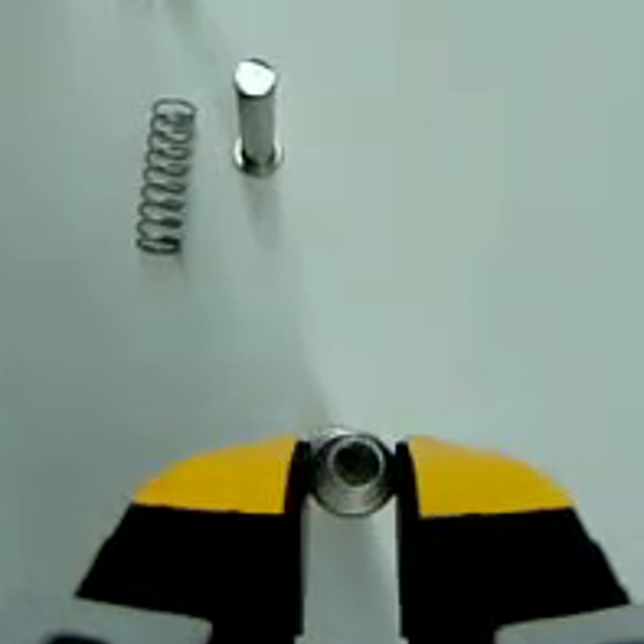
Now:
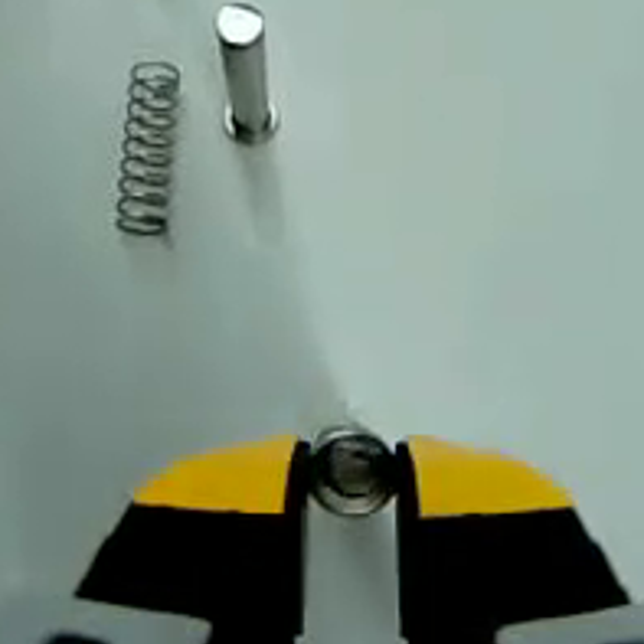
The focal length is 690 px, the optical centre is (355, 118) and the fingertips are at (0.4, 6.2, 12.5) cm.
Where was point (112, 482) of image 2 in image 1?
[114, 483]
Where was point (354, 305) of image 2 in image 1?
[347, 324]
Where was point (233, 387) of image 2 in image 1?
[236, 394]
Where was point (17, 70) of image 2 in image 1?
[46, 97]
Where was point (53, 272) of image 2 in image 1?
[76, 285]
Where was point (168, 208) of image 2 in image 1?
[181, 230]
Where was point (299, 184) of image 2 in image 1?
[299, 215]
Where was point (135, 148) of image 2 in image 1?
[155, 176]
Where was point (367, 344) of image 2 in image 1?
[365, 357]
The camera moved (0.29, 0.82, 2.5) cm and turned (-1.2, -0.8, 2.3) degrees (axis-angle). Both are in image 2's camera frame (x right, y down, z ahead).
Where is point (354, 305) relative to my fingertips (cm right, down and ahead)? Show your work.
Same point in image 1: (347, 324)
Lens distortion: too large to triangulate
Depth by eye ≈ 19.4 cm
Right of the camera = (x - centre x) · depth / focal length = (354 - 355) · 19.4 / 690 = 0.0 cm
Down from the camera = (y - centre y) · depth / focal length = (305 - 118) · 19.4 / 690 = 5.3 cm
Offset = (right, down, depth) - fingertips = (0.0, 5.3, 19.4) - (0.4, 6.2, 12.5) = (-0.4, -0.9, 6.9) cm
If I closed now, would that point be between the fingertips? no
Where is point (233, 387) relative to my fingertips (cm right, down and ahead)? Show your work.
Same point in image 1: (236, 394)
Lens distortion: large, but it mostly cancels out here
With the camera's turn undone = (236, 394) rotated by (1.2, 0.8, -2.3) degrees = (258, 381)
Shift in x = 258 - 233 = 25 px
Pixels from centre = 258 - 355 = -97 px
Depth = (focal length · move right - pixels from centre · move ahead) / shift = (690 · 0.29 - (-97) · 2.5) / 25 = (200.1 - (-242.5)) / 25 = 442.6 / 25 = 17.7 cm
Right of the camera ≈ -3.3 cm
Down from the camera ≈ 7.4 cm
Offset = (right, down, depth) - fingertips = (-3.3, 7.4, 17.7) - (0.4, 6.2, 12.5) = (-3.7, 1.2, 5.2) cm
If I closed now, would that point be between the fingertips? no
